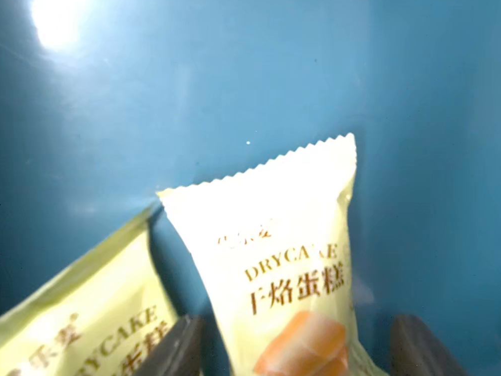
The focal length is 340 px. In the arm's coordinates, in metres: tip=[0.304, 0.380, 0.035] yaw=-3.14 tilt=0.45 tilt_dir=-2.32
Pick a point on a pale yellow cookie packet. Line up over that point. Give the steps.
Pale yellow cookie packet: at (261, 223)
Going straight down, the gripper lands at: (287, 336)
Offset right in the image ≈ -0.006 m
Offset up in the image ≈ 0.030 m
Image right, in the arm's axes = (cos(yaw), sin(yaw)) = (cos(-3.14), sin(-3.14)) = (-1.000, -0.002)
Image up, in the arm's axes = (-sin(yaw), cos(yaw)) = (0.002, -1.000)
Move = offset right × image right + offset up × image up = -0.006 × (-1.000, -0.002) + 0.030 × (0.002, -1.000) = (0.006, -0.030) m
Goal = tip + move = (0.304, 0.380) + (0.006, -0.030) = (0.310, 0.350) m
Distance to move = √(0.006² + (-0.030)²) = 0.031 m
Lined up before moving (within 0.02 m)? 0.031 ≥ 0.02, so no
